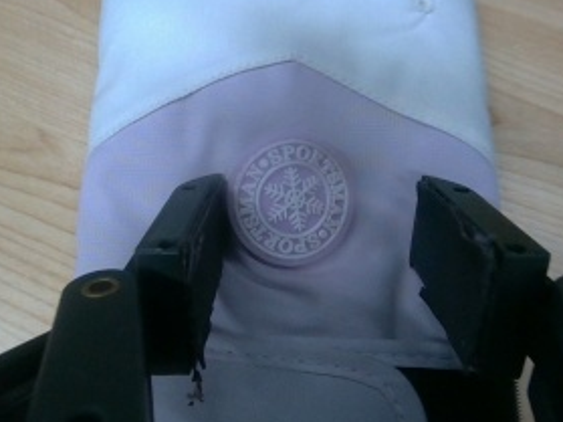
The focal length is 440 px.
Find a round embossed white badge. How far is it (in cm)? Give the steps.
Location: (289, 206)
Endpoints: (290, 140), (290, 265)
Size in the image = 265 - 140 = 125 px
Actual size ~ 2.8 cm
Distance from the camera = focal length * actual size / size in the image = 440 * 2.8 / 125 = 9.9 cm
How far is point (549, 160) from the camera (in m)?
0.131
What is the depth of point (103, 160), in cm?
10.2
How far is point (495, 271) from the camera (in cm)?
7.0
